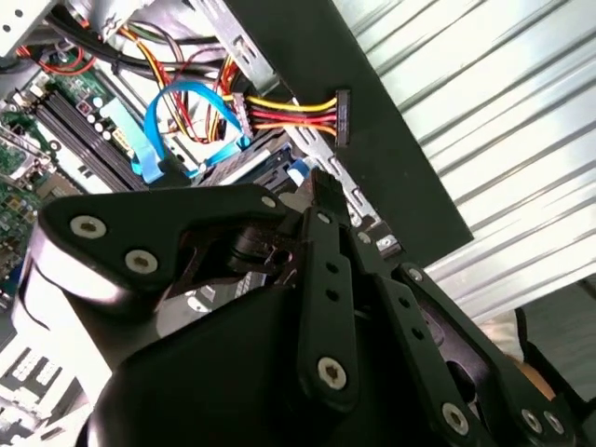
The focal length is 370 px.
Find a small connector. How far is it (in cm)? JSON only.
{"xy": [342, 107], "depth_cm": 15.8}
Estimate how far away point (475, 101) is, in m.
0.337
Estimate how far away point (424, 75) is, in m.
0.327
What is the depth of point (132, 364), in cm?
5.8
